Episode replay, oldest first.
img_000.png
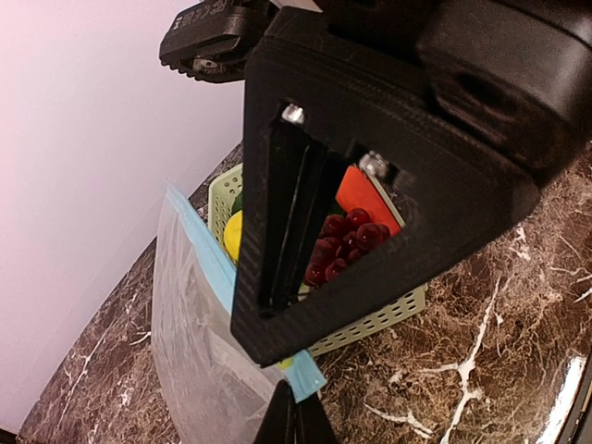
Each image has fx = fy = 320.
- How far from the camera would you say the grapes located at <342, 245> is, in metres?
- around 0.243 metres
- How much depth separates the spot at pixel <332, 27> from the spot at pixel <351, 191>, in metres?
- around 0.264 metres
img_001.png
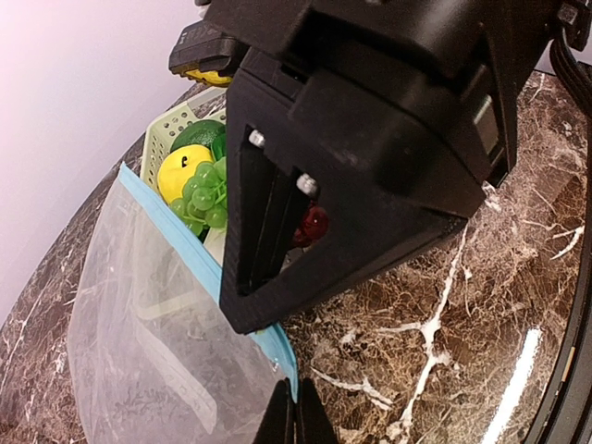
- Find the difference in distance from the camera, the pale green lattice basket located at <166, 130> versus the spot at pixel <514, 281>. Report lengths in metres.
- around 0.190 metres
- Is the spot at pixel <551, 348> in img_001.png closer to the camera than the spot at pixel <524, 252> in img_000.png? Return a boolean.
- true
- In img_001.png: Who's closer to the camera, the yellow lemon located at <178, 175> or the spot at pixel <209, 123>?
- the yellow lemon located at <178, 175>
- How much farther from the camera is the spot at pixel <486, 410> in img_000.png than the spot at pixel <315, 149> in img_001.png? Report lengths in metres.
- 0.141 metres
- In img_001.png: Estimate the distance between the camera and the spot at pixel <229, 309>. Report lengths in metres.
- around 0.106 metres
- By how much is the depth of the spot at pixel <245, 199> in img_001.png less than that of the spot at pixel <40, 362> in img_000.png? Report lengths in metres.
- 0.408 metres
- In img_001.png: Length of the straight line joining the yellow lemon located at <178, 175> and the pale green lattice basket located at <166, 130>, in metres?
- around 0.122 metres
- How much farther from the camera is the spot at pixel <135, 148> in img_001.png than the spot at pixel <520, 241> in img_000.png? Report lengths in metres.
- 0.274 metres
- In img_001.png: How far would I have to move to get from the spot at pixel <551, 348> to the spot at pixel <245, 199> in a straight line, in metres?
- around 0.256 metres
